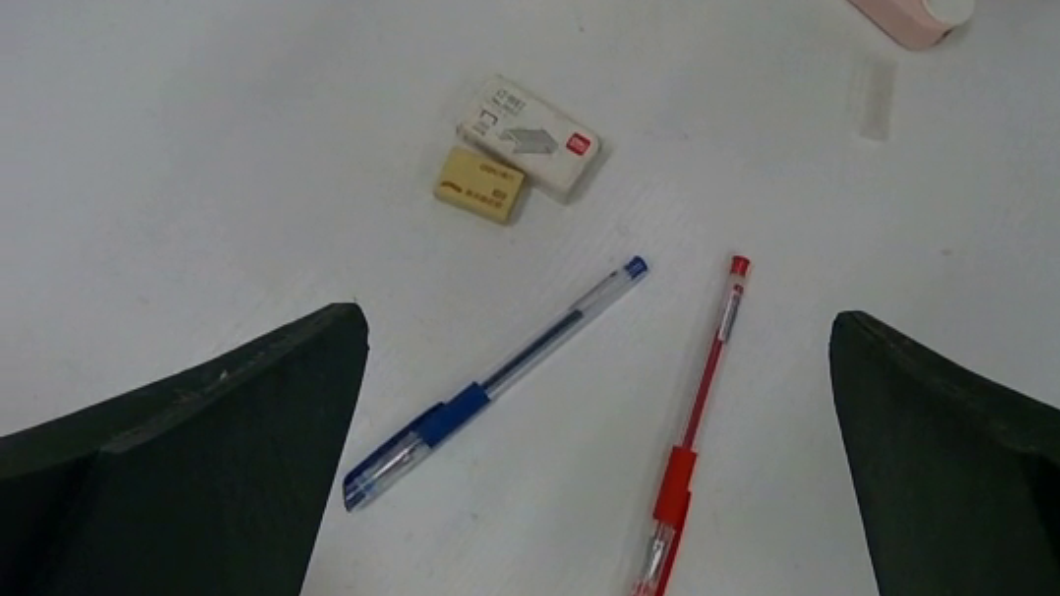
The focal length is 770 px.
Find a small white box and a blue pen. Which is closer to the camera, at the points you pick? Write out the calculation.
Small white box: at (518, 126), depth ≈ 32.0 cm
Blue pen: at (396, 459), depth ≈ 28.9 cm
Comparison: 28.9 < 32.0
Closer: blue pen
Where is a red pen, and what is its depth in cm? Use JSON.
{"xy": [675, 488], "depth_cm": 29.9}
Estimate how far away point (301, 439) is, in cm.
12.2
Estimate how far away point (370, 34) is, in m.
0.338
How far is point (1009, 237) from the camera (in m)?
0.353
